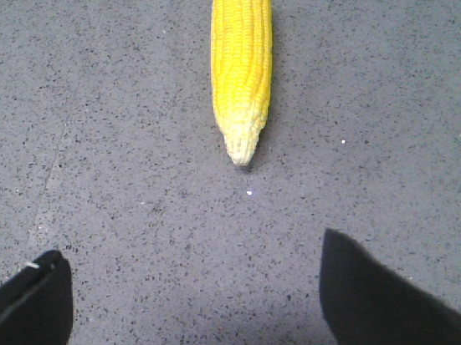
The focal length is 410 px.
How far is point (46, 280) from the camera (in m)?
0.097
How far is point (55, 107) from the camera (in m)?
0.343
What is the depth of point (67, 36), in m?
0.388
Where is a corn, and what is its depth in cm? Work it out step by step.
Pixel: (240, 63)
Endpoints: (211, 71), (271, 71)
Apparent size = 271 − 211 = 60 px
True size ≈ 4.6 cm
Distance = focal length × true size / apparent size = 410 × 4.6 / 60 = 31.4 cm
